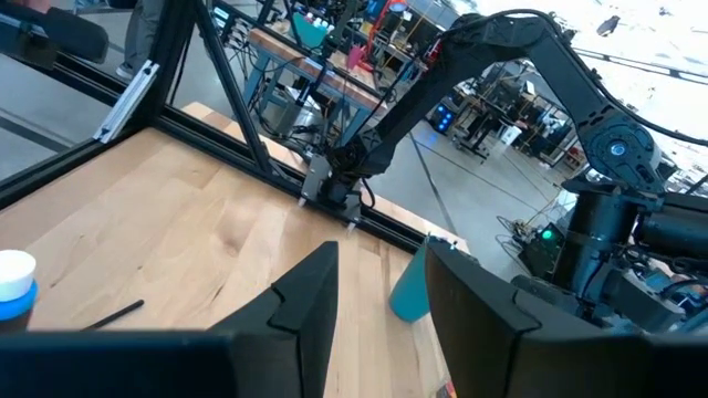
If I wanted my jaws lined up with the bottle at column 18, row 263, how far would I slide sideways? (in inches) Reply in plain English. To be in line with the bottle at column 18, row 263, the fingertips should slide 9.2 in to the left.
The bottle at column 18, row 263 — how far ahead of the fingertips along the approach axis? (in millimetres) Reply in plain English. Projected onto the approach axis, the distance from the fingertips to the bottle at column 18, row 263 comes to 110 mm.
